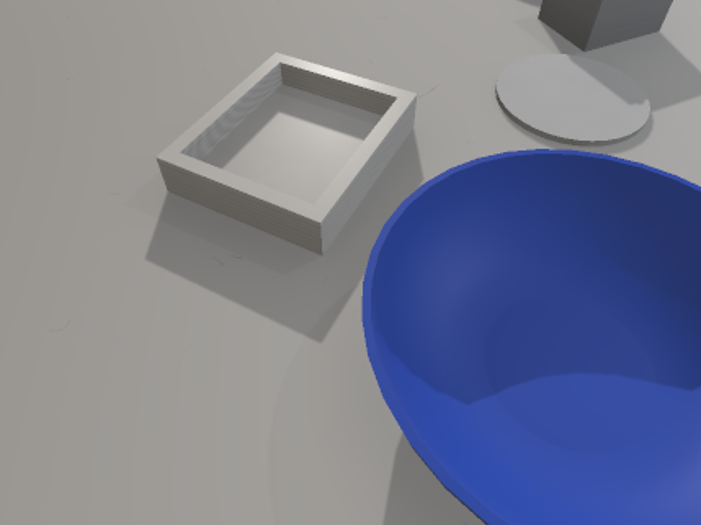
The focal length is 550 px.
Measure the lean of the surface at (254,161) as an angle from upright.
about 90°
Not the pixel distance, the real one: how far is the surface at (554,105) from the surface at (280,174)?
about 17.1 centimetres
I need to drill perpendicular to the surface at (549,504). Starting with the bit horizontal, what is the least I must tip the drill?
about 54°
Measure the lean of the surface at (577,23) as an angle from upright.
about 0°
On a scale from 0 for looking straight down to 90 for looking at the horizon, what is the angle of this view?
about 38°
